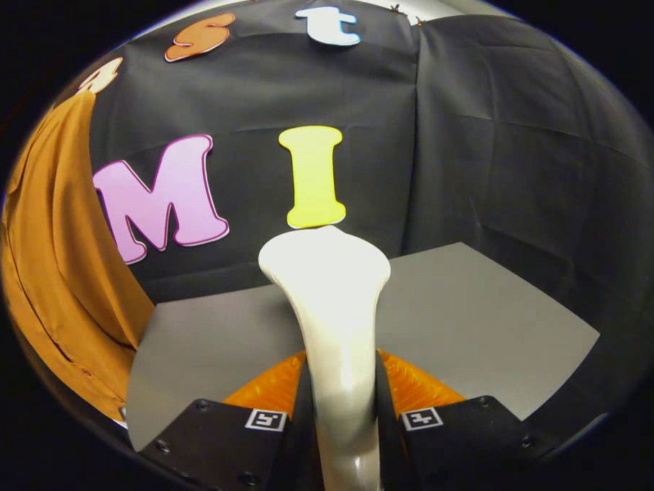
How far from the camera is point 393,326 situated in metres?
0.231

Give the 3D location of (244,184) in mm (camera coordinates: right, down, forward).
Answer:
(-218, -184, 578)

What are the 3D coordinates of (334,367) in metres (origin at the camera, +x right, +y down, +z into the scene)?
(0.003, 0.071, 0.104)

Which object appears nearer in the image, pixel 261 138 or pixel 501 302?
pixel 501 302

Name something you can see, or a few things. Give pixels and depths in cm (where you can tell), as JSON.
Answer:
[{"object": "orange-brown garment", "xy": [60, 260]}, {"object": "grey tabletop", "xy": [470, 311], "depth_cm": 23.3}, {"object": "white garment steamer", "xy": [334, 304]}, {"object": "black cloth wall", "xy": [513, 145], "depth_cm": 45.8}]

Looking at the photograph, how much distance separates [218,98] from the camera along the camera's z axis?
447 millimetres

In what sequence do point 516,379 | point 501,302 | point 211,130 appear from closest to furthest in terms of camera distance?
point 516,379
point 501,302
point 211,130

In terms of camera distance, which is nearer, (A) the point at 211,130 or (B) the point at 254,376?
(B) the point at 254,376

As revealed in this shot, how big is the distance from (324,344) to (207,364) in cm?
16.9

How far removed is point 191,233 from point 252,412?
24.00 inches

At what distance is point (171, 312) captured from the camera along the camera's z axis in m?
0.263

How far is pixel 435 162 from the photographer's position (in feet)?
2.217

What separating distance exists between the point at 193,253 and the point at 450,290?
24.73 inches

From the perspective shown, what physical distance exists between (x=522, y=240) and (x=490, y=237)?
0.120 meters

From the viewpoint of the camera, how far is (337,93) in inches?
21.54

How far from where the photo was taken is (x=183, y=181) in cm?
49.4

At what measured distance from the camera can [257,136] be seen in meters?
0.537

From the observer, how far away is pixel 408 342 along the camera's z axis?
0.208 metres
